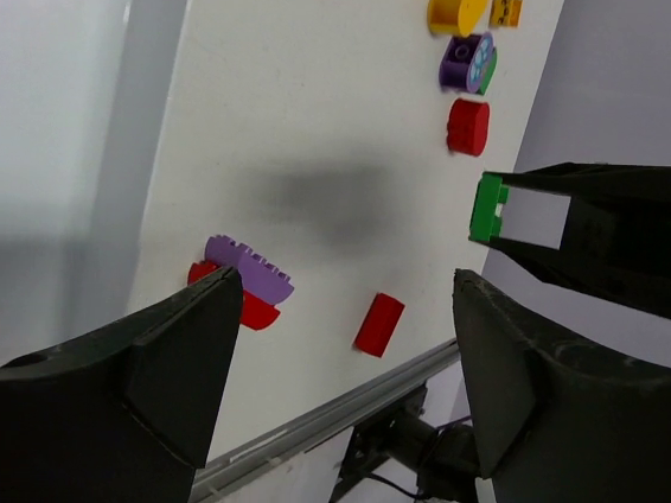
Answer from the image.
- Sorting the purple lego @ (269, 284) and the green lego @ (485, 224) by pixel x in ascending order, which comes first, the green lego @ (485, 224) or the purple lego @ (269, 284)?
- the purple lego
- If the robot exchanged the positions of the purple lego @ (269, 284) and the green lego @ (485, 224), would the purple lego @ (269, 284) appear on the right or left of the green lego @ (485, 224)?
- right
